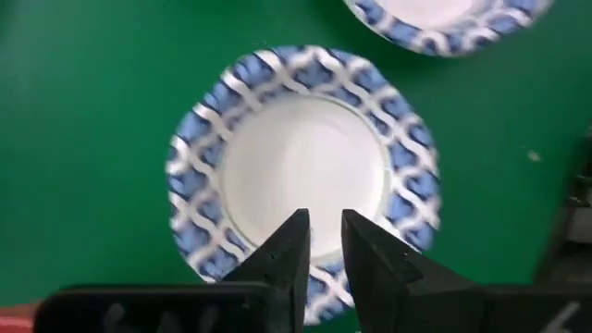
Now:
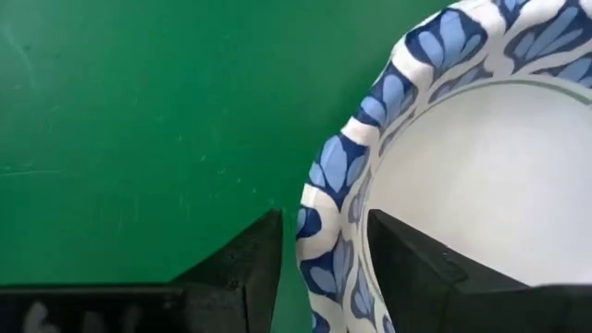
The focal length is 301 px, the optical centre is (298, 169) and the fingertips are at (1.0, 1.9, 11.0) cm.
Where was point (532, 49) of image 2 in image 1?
[309, 79]
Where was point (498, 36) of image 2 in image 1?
[281, 70]
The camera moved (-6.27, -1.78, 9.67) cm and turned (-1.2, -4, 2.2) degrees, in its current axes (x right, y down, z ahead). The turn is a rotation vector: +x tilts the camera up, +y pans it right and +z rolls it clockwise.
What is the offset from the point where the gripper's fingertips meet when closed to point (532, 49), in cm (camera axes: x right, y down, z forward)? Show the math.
In image 1: (309, 79)
Lens distortion: small
With the camera's turn undone = (309, 79) rotated by (1.2, 4, -2.2) degrees = (327, 71)
Disparity in x = 327 - 532 = -205 px
Pixels from centre = 327 - 298 = 29 px
Depth = (focal length * move right - pixels from centre * move ahead) / disparity = (301 * (-6.27) - 29 * 9.67) / (-205) = (-1887.27 - 280.43) / (-205) = -2167.7 / (-205) = 10.6 cm
Right of the camera ~ 8.4 cm
Down from the camera ~ -4.3 cm
Offset = (right, down, depth) - fingertips = (8.4, -4.3, 10.6) - (1.0, 1.9, 11.0) = (7.4, -6.2, -0.4) cm
Would the fingertips close on that exact spot? no
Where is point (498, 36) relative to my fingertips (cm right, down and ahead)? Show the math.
In image 1: (281, 70)
Lens distortion: small
With the camera's turn undone = (281, 70) rotated by (1.2, 4, -2.2) degrees = (298, 63)
Disparity in x = 298 - 498 = -200 px
Pixels from centre = 298 - 298 = 0 px
Depth = (focal length * move right - pixels from centre * move ahead) / disparity = (301 * (-6.27) - 0 * 9.67) / (-200) = (-1887.27 - 0) / (-200) = -1887.27 / (-200) = 9.4 cm
Right of the camera ~ 6.4 cm
Down from the camera ~ -4.3 cm
Offset = (right, down, depth) - fingertips = (6.4, -4.3, 9.4) - (1.0, 1.9, 11.0) = (5.4, -6.2, -1.6) cm
Would the fingertips close on that exact spot? no
